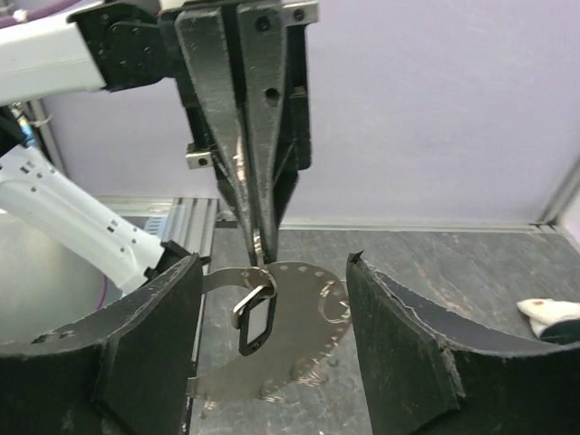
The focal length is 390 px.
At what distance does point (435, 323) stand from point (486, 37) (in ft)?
2.24

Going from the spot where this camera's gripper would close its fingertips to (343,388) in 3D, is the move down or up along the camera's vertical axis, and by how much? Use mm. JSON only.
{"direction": "down", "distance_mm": 210}

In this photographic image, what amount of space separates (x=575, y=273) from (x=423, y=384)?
2.691 ft

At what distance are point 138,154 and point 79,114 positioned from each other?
0.12 m

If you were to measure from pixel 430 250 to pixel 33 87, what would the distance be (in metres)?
0.66

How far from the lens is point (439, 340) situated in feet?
0.23

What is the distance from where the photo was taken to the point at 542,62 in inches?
25.79

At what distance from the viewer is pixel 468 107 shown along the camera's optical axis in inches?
27.63

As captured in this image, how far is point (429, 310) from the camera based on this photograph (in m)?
0.09

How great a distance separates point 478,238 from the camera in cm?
77.5

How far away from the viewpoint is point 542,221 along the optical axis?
874 millimetres

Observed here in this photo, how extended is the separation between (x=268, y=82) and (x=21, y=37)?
22.0 centimetres

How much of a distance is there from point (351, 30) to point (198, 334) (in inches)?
20.20

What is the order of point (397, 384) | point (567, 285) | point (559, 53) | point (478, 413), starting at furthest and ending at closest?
point (567, 285) → point (559, 53) → point (397, 384) → point (478, 413)

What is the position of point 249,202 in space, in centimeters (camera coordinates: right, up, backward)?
(-1.9, 0.7, -18.6)

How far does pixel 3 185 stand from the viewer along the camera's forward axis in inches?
14.90

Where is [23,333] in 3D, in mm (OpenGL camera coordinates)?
(-377, -165, -537)

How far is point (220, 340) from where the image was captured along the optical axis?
0.56 metres

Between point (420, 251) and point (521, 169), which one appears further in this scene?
point (521, 169)

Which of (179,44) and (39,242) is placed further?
(39,242)

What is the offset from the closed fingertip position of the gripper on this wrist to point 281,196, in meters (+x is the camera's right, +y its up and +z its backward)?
(0.001, 0.030, -0.079)

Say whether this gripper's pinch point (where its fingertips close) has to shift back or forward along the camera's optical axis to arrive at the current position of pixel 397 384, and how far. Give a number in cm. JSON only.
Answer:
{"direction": "back", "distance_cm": 6.1}

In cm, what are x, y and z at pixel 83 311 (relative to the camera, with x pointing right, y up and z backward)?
(-31.0, -14.1, -57.5)

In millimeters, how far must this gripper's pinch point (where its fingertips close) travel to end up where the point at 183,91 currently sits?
117

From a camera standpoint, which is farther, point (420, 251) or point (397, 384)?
point (420, 251)

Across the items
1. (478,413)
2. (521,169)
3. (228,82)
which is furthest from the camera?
(521,169)

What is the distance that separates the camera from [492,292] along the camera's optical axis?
67.2cm
